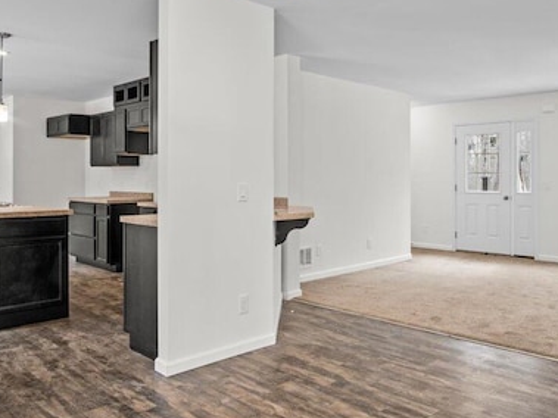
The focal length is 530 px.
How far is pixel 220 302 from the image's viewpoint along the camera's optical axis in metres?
3.63

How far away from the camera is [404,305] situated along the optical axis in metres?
5.04

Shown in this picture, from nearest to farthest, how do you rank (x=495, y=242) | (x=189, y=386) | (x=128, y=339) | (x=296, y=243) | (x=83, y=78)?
(x=189, y=386) → (x=128, y=339) → (x=296, y=243) → (x=83, y=78) → (x=495, y=242)

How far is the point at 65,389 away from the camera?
127 inches

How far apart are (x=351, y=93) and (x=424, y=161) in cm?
287

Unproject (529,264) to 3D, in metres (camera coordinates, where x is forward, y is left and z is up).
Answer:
(7.31, -3.56, -0.78)

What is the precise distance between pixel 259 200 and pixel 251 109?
2.15ft

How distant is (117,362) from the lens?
3656mm

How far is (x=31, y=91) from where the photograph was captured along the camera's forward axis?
792cm

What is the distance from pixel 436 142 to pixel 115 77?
523 cm

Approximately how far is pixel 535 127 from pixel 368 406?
6276 millimetres

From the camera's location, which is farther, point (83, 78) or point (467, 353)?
point (83, 78)

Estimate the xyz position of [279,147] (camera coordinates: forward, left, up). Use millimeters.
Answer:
(5125, -7, 599)

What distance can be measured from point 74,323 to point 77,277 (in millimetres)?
2259

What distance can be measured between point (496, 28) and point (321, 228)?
304cm

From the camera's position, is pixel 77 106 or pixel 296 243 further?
pixel 77 106

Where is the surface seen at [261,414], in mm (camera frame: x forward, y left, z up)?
(2819, 84, -1060)

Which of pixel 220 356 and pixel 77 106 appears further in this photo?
pixel 77 106

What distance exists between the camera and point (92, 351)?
391cm

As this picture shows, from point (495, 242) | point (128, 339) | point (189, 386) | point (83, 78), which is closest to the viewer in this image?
point (189, 386)

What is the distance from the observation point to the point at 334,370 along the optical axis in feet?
11.2

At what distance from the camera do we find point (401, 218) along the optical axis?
7593mm

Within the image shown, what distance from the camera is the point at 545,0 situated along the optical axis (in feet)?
11.7
